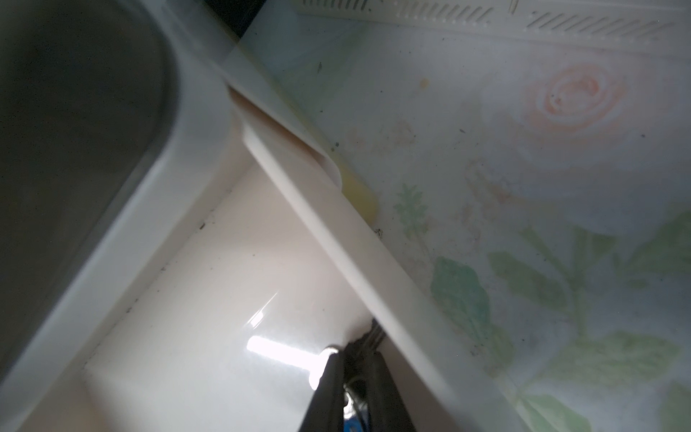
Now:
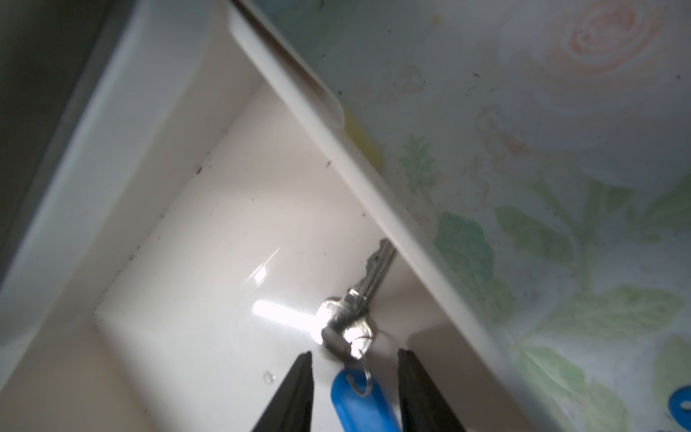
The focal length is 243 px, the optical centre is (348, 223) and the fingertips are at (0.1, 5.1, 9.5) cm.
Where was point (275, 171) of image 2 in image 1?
[276, 225]
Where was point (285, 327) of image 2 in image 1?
[285, 367]
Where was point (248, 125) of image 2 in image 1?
[251, 184]
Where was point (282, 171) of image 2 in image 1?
[282, 225]
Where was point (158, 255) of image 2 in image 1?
[155, 305]
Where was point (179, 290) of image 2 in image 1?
[174, 341]
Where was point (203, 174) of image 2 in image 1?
[206, 229]
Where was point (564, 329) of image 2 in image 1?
[565, 376]
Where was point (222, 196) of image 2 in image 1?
[224, 251]
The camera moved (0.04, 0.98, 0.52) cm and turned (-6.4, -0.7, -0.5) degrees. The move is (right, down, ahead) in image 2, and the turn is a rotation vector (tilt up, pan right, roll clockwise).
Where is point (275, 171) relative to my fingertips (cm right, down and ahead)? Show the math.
In image 1: (276, 225)
Lens distortion: small, but non-square pixels can throw off triangulation
Depth by eye ≈ 10.2 cm
Right of the camera ≈ -3.0 cm
Down from the camera ≈ -2.0 cm
Offset = (right, down, depth) − fingertips = (-3.0, -2.0, 10.2) − (0.1, 5.1, 9.5) = (-3.1, -7.1, 0.7) cm
Is that point where the fingertips would close? no
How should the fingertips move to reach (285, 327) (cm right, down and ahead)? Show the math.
In image 1: (285, 367)
Lens distortion: small, but non-square pixels can throw off triangulation
Depth by eye ≈ 11.0 cm
Right of the camera ≈ -2.8 cm
Down from the camera ≈ 4.4 cm
Offset = (right, down, depth) − fingertips = (-2.8, 4.4, 11.0) − (0.1, 5.1, 9.5) = (-2.9, -0.7, 1.5) cm
Is that point where the fingertips would close? no
